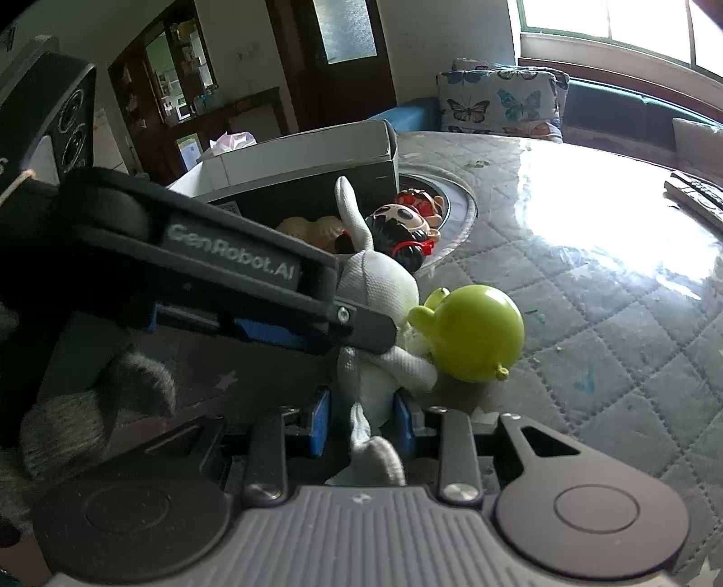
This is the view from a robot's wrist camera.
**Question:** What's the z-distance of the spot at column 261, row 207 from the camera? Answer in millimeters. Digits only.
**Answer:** 290

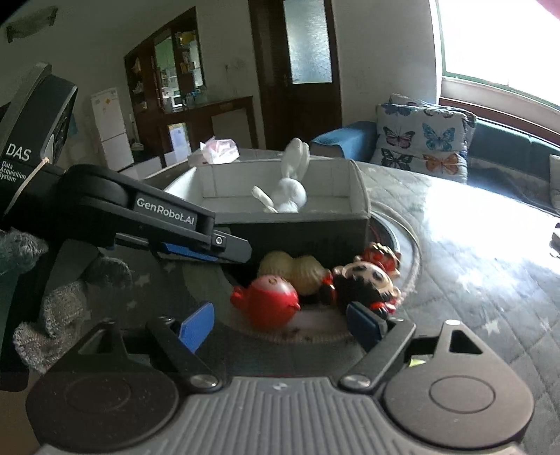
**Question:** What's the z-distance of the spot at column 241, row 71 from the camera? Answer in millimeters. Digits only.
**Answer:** 2229

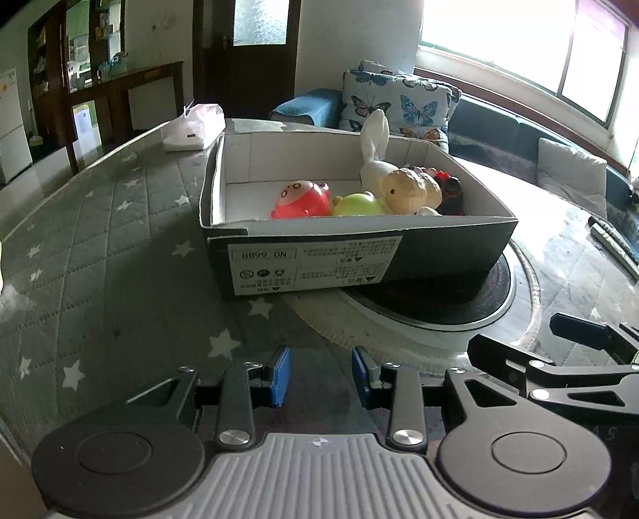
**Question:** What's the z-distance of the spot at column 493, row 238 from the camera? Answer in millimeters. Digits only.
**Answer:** 241

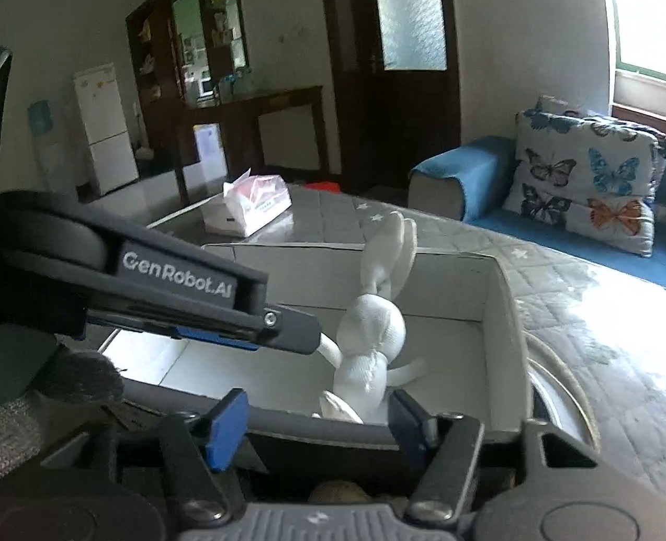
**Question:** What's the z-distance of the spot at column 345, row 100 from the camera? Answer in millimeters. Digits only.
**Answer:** 2336

